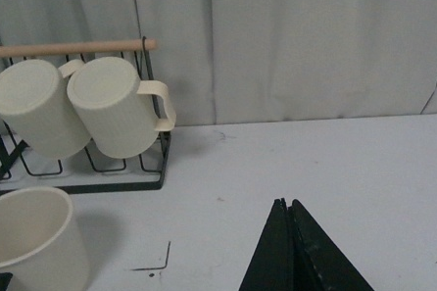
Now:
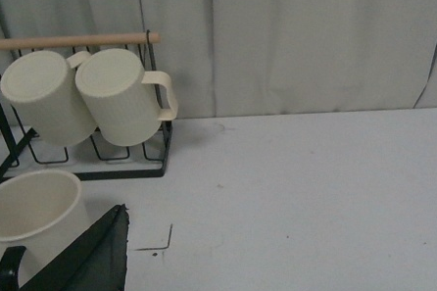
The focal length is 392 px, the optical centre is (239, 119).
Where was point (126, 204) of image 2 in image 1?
[123, 219]
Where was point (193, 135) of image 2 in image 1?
[192, 144]
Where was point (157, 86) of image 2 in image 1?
[153, 96]
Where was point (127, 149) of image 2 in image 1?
[124, 161]
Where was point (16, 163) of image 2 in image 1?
[7, 175]
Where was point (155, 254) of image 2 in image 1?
[152, 274]
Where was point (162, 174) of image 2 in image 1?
[159, 187]
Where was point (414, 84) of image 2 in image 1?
[422, 90]
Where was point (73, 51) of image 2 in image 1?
[67, 59]
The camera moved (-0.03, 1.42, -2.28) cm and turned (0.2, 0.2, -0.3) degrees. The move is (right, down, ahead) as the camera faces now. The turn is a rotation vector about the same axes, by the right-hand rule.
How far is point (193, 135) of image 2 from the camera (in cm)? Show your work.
Match in image 1: (192, 144)
Lens distortion: small
Without the rotation = (192, 144) rotated by (-0.2, -0.2, 0.3) degrees = (190, 145)
Disparity in y = 145 − 135 = 10 px
Pixels from centre = 145 − 119 = 26 px
Depth = (focal length × move down − pixels from centre × move ahead) ÷ disparity = (392 × 1.42 − 26 × (-2.28)) ÷ 10 = (556.64 − (-59.28)) ÷ 10 = 615.92 ÷ 10 = 61.6 cm
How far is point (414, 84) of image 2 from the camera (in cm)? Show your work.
Match in image 1: (422, 90)
Lens distortion: small
Without the rotation = (422, 90) rotated by (-0.2, -0.2, 0.3) degrees = (420, 92)
Disparity in y = 92 − 84 = 8 px, too small to triangulate
Depth ≈ 62.4 cm
